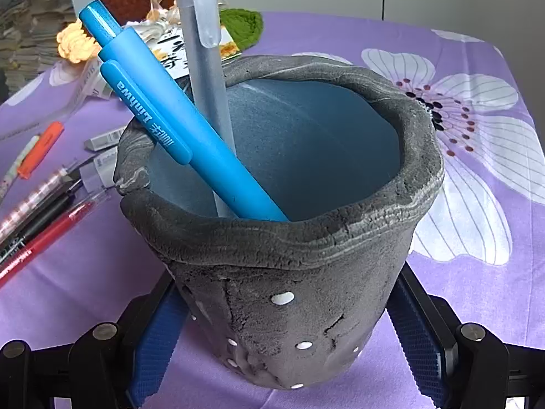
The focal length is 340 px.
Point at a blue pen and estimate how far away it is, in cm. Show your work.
Position in the image: (171, 122)
Opposite edges: (154, 139), (195, 106)
Span in the image = √((195 − 154)² + (139 − 106)²) = 53 px
Actual span ≈ 1.2 cm
Distance from the camera = focal length × actual span ÷ span in the image = 340 × 1.2 ÷ 53 = 7.7 cm
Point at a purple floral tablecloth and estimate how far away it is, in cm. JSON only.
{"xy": [470, 228], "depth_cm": 16.8}
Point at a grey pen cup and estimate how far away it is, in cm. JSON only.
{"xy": [287, 272], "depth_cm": 5.4}
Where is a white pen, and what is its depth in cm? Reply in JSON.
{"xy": [207, 72], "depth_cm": 7.9}
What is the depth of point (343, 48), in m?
0.344
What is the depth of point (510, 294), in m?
0.135
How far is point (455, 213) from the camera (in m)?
0.177
